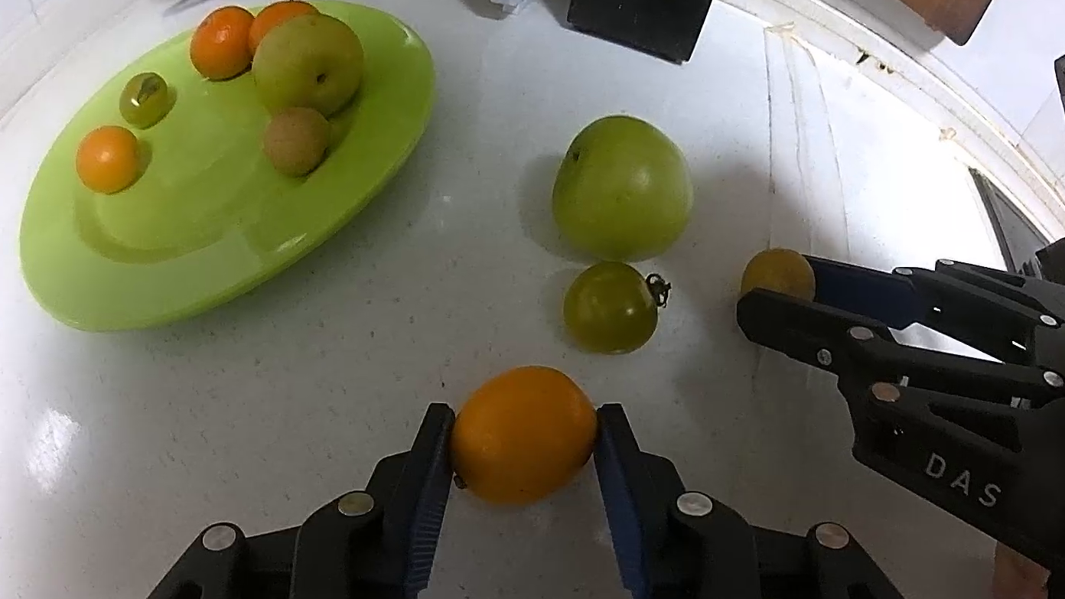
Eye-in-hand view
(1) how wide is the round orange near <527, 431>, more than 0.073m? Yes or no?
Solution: No
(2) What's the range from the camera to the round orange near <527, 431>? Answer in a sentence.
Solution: It's about 0.101m away.
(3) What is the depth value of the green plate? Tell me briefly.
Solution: About 0.151m from the camera.
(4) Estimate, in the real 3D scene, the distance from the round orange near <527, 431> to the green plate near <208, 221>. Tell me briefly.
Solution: Roughly 0.145m in a straight line.
